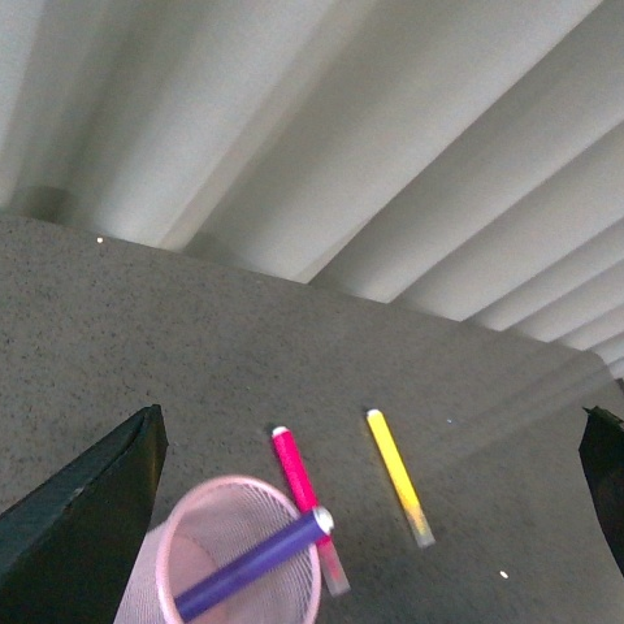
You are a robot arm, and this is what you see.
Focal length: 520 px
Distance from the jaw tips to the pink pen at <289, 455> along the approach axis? 23.3 cm along the approach axis.
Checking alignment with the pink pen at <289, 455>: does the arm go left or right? Left, I think.
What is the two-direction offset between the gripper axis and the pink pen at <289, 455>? Go 3.5 cm left and 23.8 cm down.
